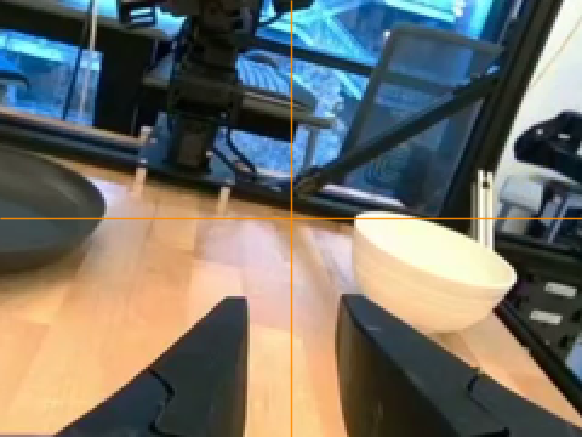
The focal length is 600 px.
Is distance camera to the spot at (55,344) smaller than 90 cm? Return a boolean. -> True
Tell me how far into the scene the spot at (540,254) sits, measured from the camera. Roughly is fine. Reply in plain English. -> Around 84 cm.
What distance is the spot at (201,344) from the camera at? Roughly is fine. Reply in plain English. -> It's about 8 cm away.
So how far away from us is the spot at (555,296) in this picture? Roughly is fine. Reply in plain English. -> It's about 86 cm away.
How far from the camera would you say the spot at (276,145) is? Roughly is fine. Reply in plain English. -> Roughly 116 cm from the viewpoint.
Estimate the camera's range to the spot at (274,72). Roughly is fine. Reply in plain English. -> I'd say 132 cm.
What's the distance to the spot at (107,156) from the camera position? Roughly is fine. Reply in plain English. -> The camera is 74 cm from the spot at (107,156).
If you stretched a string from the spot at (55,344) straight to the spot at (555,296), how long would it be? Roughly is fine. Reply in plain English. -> It comes to 71 cm.
